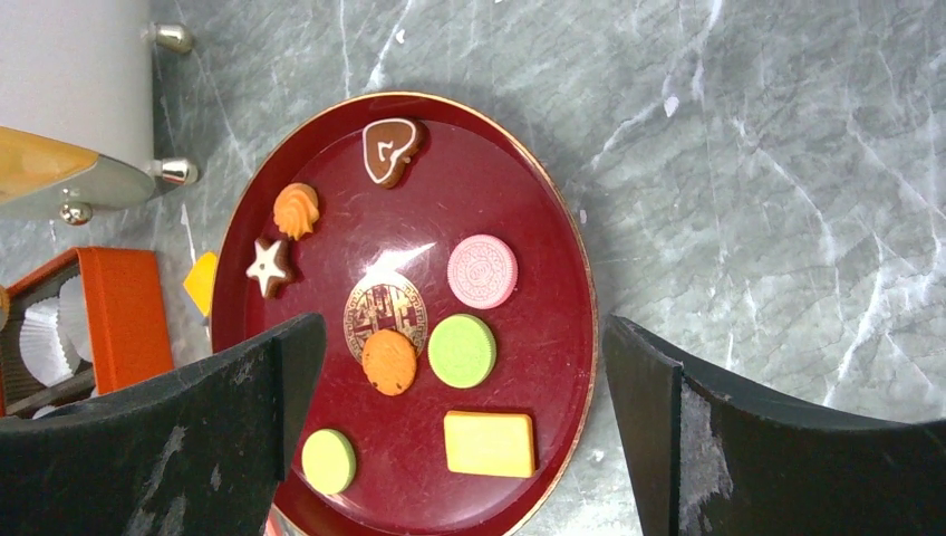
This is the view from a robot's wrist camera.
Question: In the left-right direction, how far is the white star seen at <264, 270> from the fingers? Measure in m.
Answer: 0.161 left

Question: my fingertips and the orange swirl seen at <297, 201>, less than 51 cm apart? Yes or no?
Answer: Yes.

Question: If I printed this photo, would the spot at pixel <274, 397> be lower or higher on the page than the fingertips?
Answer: Lower.

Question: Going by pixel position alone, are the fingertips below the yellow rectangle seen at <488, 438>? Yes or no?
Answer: No.

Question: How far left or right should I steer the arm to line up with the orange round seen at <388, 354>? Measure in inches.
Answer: 2.2 left

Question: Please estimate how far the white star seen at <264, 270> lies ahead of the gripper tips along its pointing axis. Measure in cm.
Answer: 15.3

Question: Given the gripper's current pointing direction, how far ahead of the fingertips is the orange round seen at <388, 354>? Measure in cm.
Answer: 8.0

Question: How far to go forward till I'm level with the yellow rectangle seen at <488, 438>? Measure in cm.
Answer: 2.4

